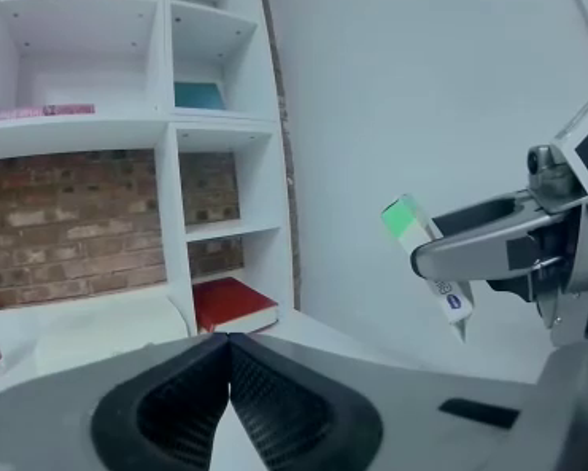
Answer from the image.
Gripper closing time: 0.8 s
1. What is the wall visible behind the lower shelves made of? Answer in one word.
Brick
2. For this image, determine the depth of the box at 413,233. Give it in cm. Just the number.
17.9
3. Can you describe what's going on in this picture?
A robot gripper on the right is holding a white and green tube with a pointed tip in front of a pale wall. To the left is a white shelving unit with a few items on it, including a thick red book, and brick shows behind some of its openings. Another gripper's dark fingers fill the bottom of the view.
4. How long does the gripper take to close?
The gripper takes 0.8 s to close.
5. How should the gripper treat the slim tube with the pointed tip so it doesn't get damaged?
Hold it gently around the middle without squeezing hard, and keep the pointed tip from bumping into anything.
